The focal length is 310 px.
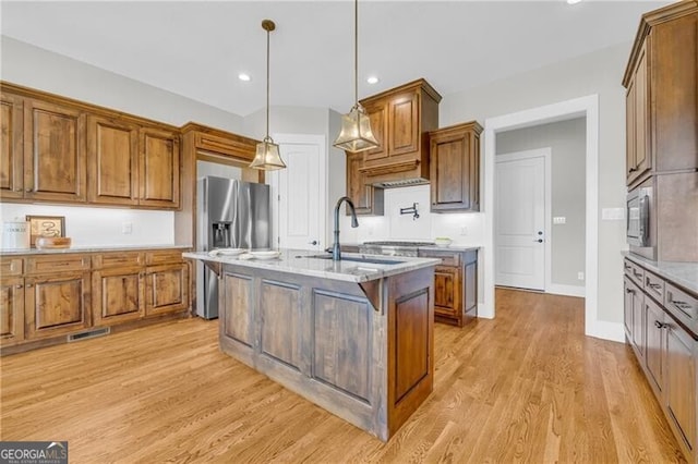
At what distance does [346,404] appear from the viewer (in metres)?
1.76

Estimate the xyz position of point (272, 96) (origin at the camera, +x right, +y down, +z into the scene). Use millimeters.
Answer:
(-1093, -1930, 4367)

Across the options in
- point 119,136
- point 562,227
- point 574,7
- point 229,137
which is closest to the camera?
point 574,7

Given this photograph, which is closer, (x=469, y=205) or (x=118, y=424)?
(x=118, y=424)

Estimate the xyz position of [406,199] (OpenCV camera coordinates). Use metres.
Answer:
(0.86, -0.48, 4.63)

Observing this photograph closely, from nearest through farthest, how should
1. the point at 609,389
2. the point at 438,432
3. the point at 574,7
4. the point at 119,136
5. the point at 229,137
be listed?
1. the point at 438,432
2. the point at 609,389
3. the point at 574,7
4. the point at 119,136
5. the point at 229,137

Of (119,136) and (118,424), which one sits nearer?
(118,424)

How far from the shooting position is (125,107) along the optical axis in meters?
3.77

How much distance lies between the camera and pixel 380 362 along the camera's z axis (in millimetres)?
1610

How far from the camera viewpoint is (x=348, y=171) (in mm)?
4883

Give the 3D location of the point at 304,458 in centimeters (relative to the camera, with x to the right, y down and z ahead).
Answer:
(-21, 109, 149)

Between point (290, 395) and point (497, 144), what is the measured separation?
5446 millimetres

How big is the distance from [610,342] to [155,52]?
5.47 m

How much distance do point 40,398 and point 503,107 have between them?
5034mm

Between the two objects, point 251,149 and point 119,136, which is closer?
point 119,136

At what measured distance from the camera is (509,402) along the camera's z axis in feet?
6.41

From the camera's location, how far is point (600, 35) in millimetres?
2949

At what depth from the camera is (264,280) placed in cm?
222

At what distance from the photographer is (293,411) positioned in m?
1.87

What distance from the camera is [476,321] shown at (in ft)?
12.1

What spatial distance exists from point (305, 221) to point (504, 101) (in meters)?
3.09

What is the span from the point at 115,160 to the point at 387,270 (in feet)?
11.6

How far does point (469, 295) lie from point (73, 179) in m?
4.49
